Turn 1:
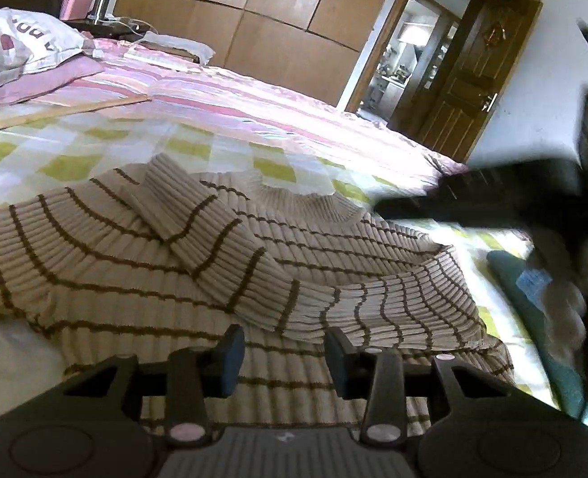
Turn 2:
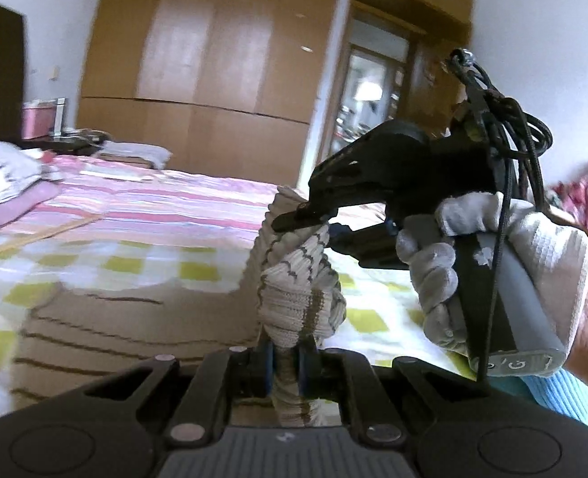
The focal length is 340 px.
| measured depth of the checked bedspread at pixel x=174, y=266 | 48.3 cm |
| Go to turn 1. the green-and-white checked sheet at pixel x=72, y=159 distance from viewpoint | 28.1 cm |
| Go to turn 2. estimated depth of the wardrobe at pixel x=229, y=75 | 206.6 cm |
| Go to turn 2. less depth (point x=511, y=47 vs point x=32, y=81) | Point x=32, y=81 |
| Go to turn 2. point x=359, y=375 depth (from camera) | 8.2 cm |
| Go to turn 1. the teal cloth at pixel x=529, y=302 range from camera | 36.9 cm |
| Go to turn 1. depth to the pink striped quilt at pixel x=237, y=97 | 77.4 cm |
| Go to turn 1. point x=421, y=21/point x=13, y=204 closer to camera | Point x=13, y=204 |
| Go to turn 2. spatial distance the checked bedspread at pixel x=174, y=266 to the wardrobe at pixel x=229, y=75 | 198.1 cm |
